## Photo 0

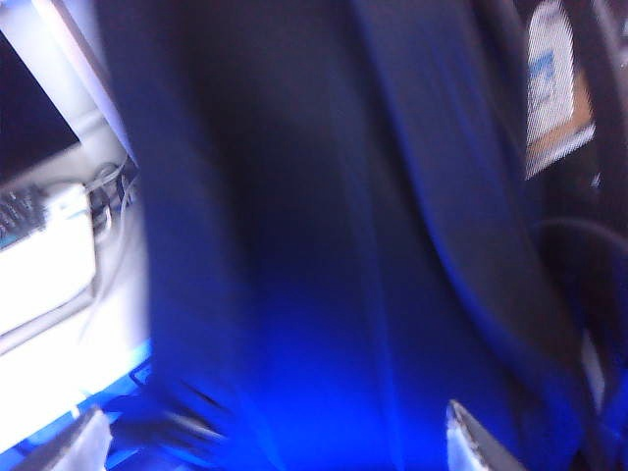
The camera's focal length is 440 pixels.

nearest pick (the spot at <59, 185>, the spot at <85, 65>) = the spot at <85, 65>
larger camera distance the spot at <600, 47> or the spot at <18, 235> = the spot at <18, 235>
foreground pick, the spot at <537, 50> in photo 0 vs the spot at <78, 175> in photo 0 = the spot at <537, 50> in photo 0
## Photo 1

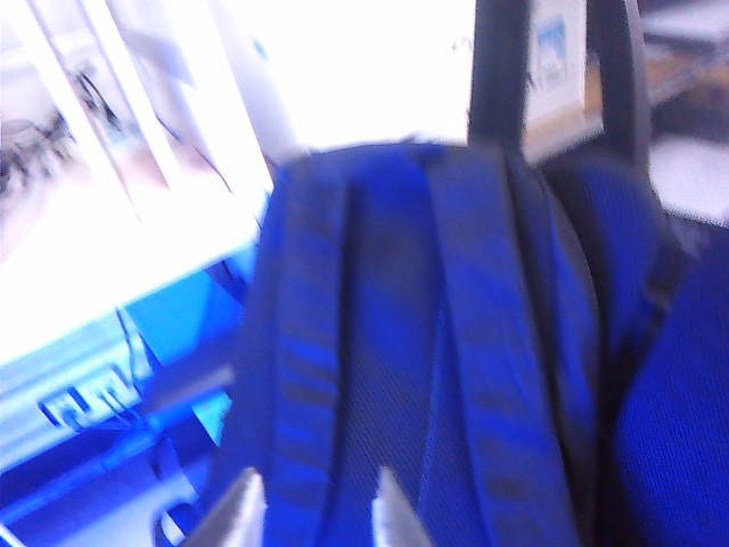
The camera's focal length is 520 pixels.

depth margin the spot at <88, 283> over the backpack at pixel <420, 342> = 133 millimetres
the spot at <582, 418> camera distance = 361 millimetres
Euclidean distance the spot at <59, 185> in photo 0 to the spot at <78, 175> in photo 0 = 52 millimetres
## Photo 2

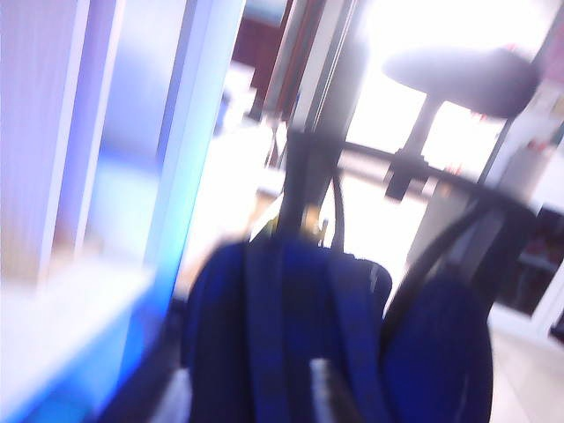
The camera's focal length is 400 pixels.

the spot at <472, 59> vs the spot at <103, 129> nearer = the spot at <103, 129>
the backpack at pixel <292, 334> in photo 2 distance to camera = 599 millimetres
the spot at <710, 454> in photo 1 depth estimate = 300 millimetres
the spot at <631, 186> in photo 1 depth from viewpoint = 337 millimetres
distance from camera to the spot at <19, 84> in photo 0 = 798 millimetres
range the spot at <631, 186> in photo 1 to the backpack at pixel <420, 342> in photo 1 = 186 millimetres
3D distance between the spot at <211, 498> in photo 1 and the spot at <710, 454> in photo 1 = 392 millimetres
